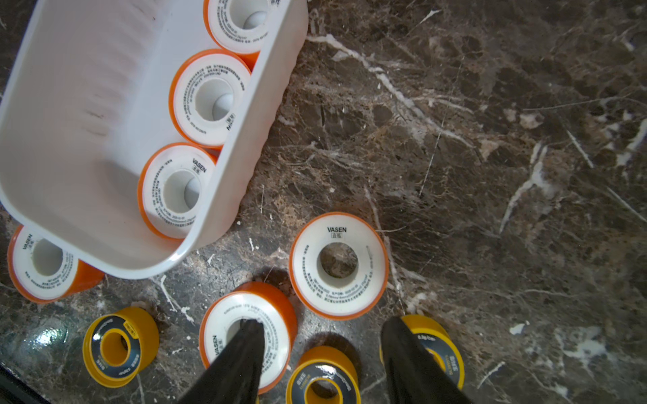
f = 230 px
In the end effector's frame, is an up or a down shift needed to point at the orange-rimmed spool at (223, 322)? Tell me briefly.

Move the gripper down.

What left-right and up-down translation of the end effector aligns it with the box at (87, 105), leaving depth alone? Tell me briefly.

Slide 195 millimeters left and 70 millimeters up.

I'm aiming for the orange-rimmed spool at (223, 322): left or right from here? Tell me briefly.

Left.

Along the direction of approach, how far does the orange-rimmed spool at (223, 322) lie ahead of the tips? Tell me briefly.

I'd say 53 millimeters.

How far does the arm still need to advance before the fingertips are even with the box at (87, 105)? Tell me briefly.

The box at (87, 105) is 135 millimeters ahead.

